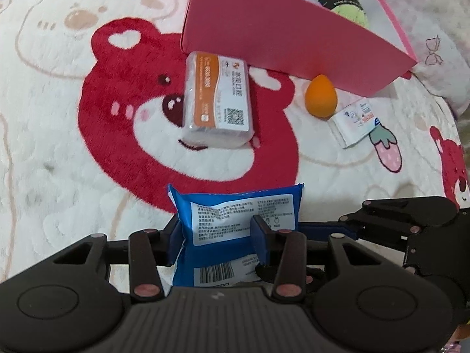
**Question:** To get to the open pink box at (278, 31), does the orange sponge egg at (321, 94) need to travel up or down in the frame? Answer in JSON.
**Answer:** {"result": "up"}

**Question:** Is the orange-and-white tissue pack at (218, 101) sitting left or right of the small white tissue packet at (356, 123) in the photo? Answer in JSON.
**Answer:** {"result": "left"}

**Question:** The blue wipes pack at (229, 219) is where the small white tissue packet at (356, 123) needs to go. Does it have to move closer to the camera or farther from the camera? Answer in JSON.
**Answer:** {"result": "closer"}

**Question:** To place the orange sponge egg at (321, 94) at the horizontal centre of the image, should we move it left or right? Answer in JSON.
**Answer:** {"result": "left"}

**Question:** Estimate the width of the orange-and-white tissue pack at (218, 101): is it above 1 inch? Answer in JSON.
**Answer:** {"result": true}

**Question:** Toward the blue wipes pack at (229, 219): must the orange sponge egg at (321, 94) shift left or right in the frame? Answer in JSON.
**Answer:** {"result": "left"}

**Question:** If the orange sponge egg at (321, 94) stays put, does the blue wipes pack at (229, 219) need a nudge closer to the camera or farther from the camera to meet it? Answer in JSON.
**Answer:** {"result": "farther"}

